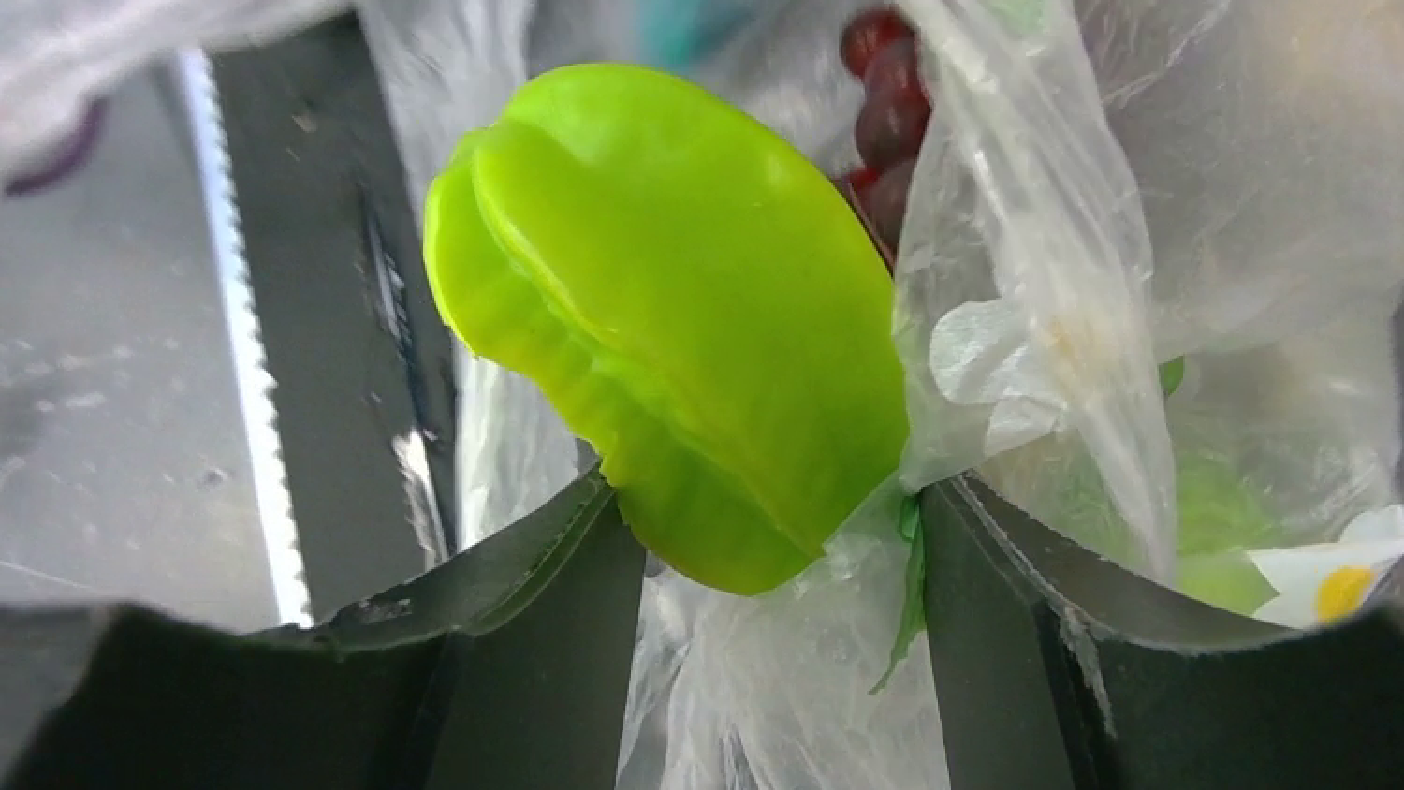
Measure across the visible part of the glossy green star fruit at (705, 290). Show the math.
Real size ~ 5.2 cm
Opposite edges: (563, 417), (829, 180)
Size in the image = sqrt((829 - 563)**2 + (417 - 180)**2) = 356 px
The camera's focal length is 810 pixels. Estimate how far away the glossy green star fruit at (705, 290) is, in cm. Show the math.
Distance = focal length * real size / size in the image = 810 * 5.2 / 356 = 11.8 cm
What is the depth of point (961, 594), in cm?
10.1
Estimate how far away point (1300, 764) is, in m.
0.040
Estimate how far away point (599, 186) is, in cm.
10.9
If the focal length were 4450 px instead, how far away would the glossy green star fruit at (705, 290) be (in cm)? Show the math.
Distance = focal length * real size / size in the image = 4450 * 5.2 / 356 = 65.0 cm
